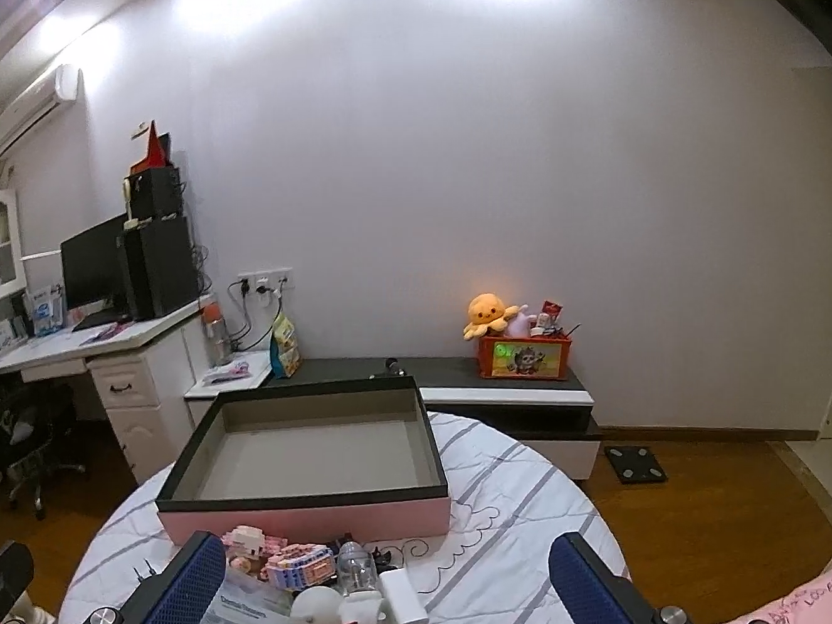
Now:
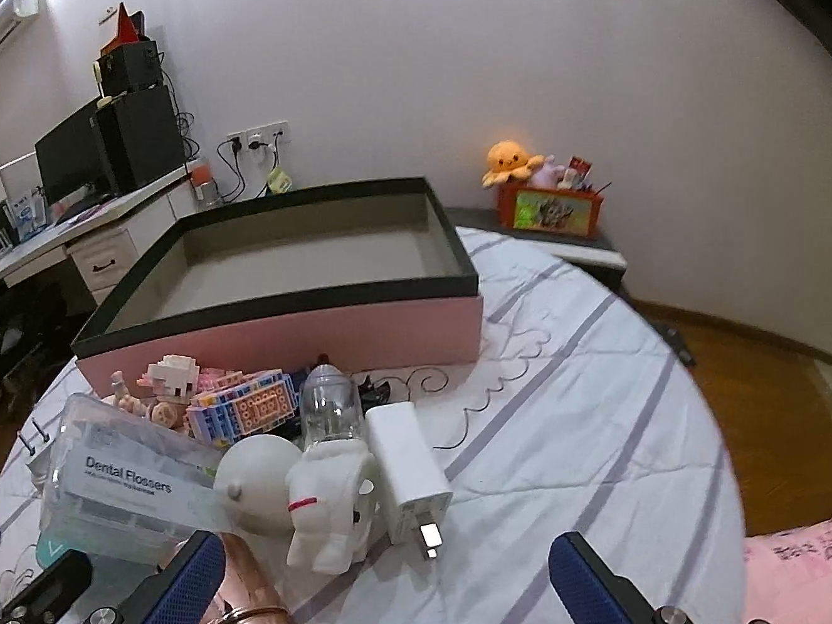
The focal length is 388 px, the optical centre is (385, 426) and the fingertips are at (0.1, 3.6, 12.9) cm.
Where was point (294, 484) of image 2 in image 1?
[343, 615]
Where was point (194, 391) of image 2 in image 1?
[264, 553]
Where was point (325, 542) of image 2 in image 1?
out of view
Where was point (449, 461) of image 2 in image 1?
[428, 600]
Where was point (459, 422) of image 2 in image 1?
[435, 576]
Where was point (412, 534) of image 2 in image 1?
out of view
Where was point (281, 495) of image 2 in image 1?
[337, 620]
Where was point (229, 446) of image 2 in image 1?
[298, 592]
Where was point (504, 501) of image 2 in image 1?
[460, 622]
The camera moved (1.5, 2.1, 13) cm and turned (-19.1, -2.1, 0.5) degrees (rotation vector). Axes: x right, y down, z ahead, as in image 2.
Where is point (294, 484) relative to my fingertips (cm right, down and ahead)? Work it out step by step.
Same point in image 1: (343, 615)
Lens distortion: noticeable, but triangulation still works here
Corrected for the turn = (343, 615) rotated by (19.1, 2.1, -0.5) degrees = (362, 473)
Parallax in x = 362 - 294 = 68 px
Pixels from centre = 362 - 385 = -23 px
Depth = (focal length · move right - pixels from centre · move ahead) / parallax = (388 · 1.5 - (-23) · 13) / 68 = (582 - (-299)) / 68 = 881 / 68 = 13.0 cm
Right of the camera = (x - centre x) · depth / focal length = (294 - 385) · 13.0 / 388 = -3.0 cm
Down from the camera = (y - centre y) · depth / focal length = (484 - 426) · 13.0 / 388 = 1.9 cm
From the fingertips = (right, down, depth) - fingertips = (-3.0, 1.9, 13.0) - (0.1, 3.6, 12.9) = (-3.1, -1.7, 0.1) cm
Is that point where the fingertips would close? maybe
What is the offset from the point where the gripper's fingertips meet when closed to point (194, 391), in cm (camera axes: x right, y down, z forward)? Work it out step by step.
Same point in image 1: (264, 553)
Lens distortion: noticeable, but triangulation still works here
Corrected for the turn = (264, 553) rotated by (19.1, 2.1, -0.5) degrees = (286, 420)
Parallax in x = 286 - 194 = 92 px
Pixels from centre = 286 - 385 = -99 px
Depth = (focal length · move right - pixels from centre · move ahead) / parallax = (388 · 1.5 - (-99) · 13) / 92 = (582 - (-1287)) / 92 = 1869 / 92 = 20.3 cm
Right of the camera ≈ -11.0 cm
Down from the camera ≈ -2.0 cm
From the fingertips = (right, down, depth) - fingertips = (-11.0, -2.0, 20.3) - (0.1, 3.6, 12.9) = (-11.1, -5.6, 7.4) cm
Is that point where the fingertips would close? no
